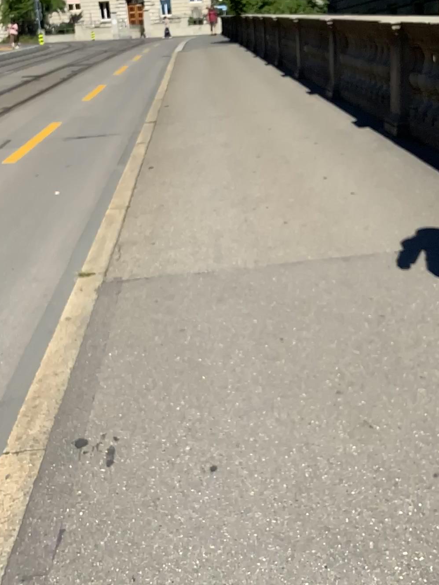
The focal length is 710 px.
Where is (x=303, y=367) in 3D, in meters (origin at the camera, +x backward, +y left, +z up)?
(-2.73, -0.32, -0.28)

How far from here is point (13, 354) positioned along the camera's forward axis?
3.23 metres

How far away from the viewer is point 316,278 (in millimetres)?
3592

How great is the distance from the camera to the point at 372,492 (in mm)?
2035

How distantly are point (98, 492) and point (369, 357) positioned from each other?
1.16m

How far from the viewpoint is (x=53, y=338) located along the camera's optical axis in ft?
10.6

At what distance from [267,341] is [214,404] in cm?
50

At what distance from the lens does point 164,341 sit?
305 centimetres

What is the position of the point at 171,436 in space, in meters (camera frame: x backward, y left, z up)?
(-2.40, 0.16, -0.48)

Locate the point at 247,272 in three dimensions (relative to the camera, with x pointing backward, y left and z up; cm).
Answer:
(-375, -15, 11)

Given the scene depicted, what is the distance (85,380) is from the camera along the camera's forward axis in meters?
2.80

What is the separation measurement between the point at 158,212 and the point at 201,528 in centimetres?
300

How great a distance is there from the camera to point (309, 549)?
6.11 ft

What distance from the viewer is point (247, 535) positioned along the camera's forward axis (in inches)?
76.0

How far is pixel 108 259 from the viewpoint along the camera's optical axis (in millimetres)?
4066
